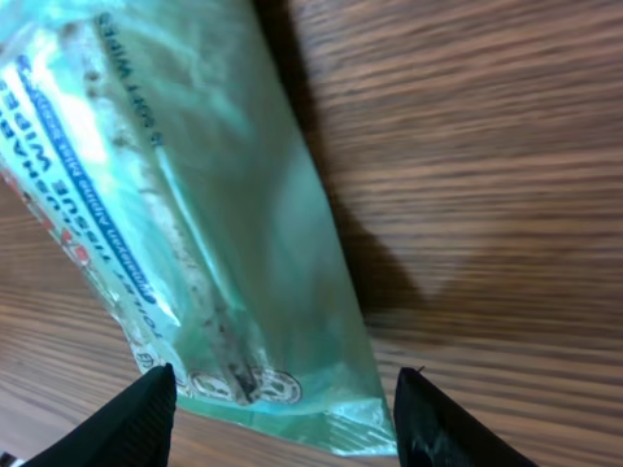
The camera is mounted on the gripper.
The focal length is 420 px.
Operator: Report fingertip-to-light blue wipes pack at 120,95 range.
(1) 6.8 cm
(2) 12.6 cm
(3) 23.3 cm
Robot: (1) 6.8 cm
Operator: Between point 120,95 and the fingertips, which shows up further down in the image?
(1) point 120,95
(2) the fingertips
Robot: (2) the fingertips
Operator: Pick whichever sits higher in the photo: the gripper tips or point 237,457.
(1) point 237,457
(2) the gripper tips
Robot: (2) the gripper tips
